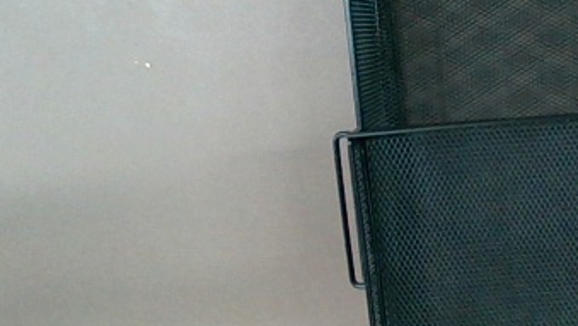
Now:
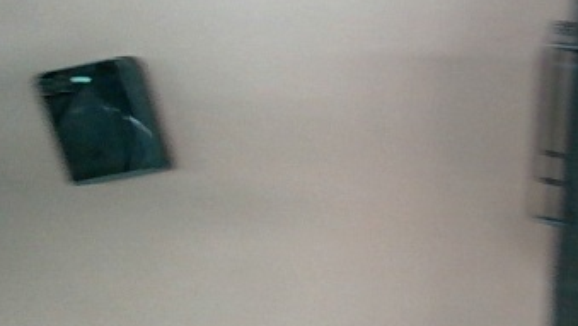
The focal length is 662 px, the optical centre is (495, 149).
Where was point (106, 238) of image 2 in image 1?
out of view
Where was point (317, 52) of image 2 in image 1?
[174, 159]
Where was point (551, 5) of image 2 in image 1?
hidden
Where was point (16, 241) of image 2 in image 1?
out of view
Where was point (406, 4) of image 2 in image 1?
[246, 108]
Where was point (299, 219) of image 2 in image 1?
[177, 313]
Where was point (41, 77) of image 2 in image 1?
out of view
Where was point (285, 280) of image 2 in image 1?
out of view
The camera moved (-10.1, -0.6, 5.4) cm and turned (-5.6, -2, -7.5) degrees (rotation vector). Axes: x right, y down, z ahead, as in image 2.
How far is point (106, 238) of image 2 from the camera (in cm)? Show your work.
In image 1: out of view, so can't triangulate
Depth ~ 50.1 cm
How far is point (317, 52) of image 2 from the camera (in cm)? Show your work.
In image 1: (174, 159)
Lens distortion: small
Without the rotation = (174, 159) rotated by (5.6, 2, 7.5) degrees = (206, 55)
Disparity in x = 206 - 317 = -111 px
Pixels from centre = 206 - 495 = -289 px
Depth = (focal length * move right - pixels from centre * move ahead) / disparity = (662 * (-10.1) - (-289) * 5.4) / (-111) = (-6686.2 - (-1560.6)) / (-111) = -5125.6 / (-111) = 46.2 cm
